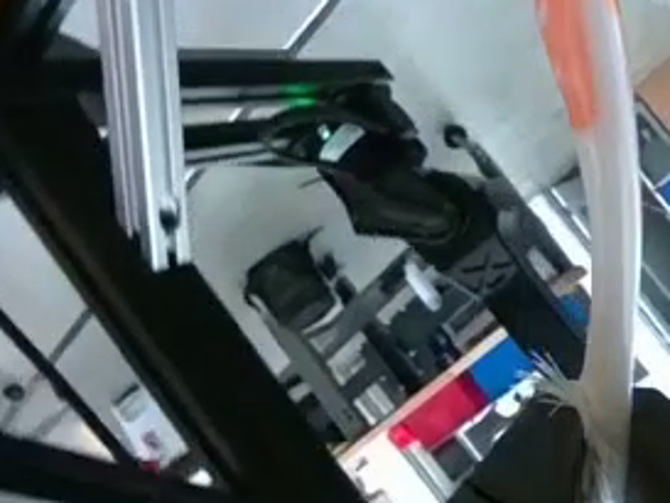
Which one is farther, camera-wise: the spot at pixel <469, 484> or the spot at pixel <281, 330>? the spot at pixel <281, 330>
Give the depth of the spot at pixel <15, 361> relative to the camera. about 124.0 inches
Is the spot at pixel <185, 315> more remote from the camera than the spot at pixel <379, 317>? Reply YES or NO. NO
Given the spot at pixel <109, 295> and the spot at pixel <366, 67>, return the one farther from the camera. the spot at pixel <366, 67>
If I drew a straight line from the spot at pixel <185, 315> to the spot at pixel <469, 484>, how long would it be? about 10.6 inches
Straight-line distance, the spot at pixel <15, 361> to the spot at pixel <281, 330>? about 47.2 inches
